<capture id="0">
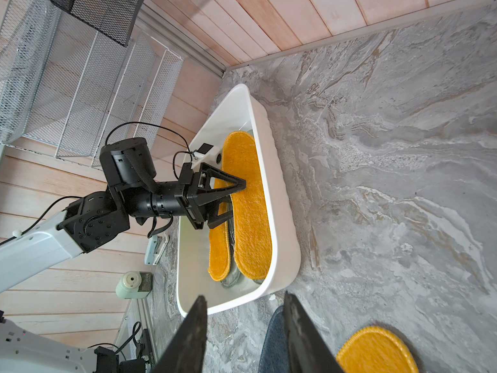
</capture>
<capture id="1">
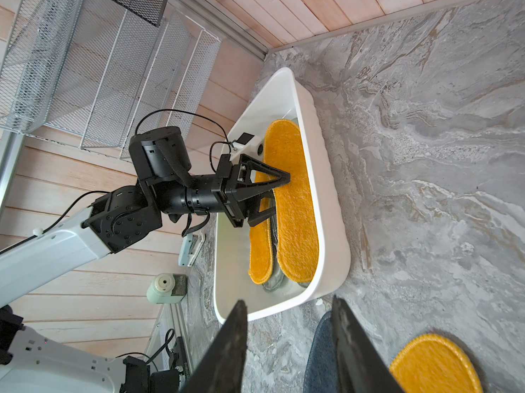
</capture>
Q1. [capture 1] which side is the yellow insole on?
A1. Right

